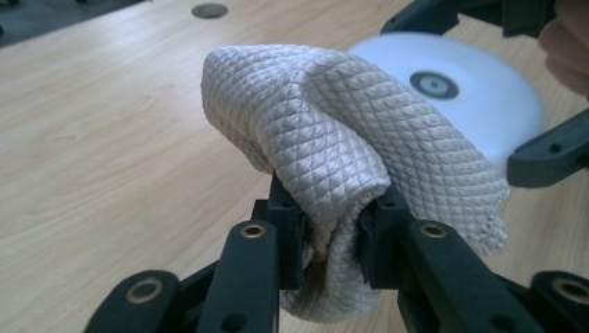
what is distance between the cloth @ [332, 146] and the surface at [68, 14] About 198.0 centimeters
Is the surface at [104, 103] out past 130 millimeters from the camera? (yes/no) Yes
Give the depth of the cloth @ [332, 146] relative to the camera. About 7.2 centimeters
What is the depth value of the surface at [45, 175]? About 22.8 centimeters
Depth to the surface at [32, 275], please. About 18.2 centimeters
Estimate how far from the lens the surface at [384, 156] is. About 8.0 centimeters
